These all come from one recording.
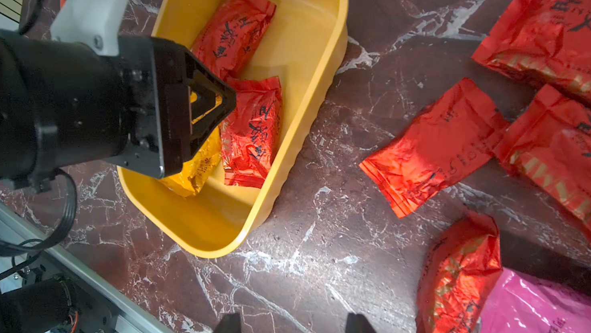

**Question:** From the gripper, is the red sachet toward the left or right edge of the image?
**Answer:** right

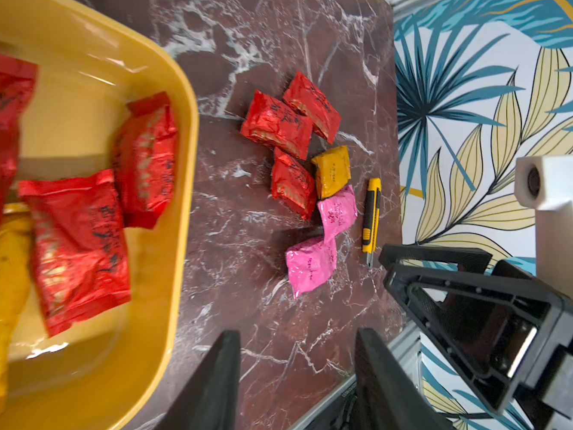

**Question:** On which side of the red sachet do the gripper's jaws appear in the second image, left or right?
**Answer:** right

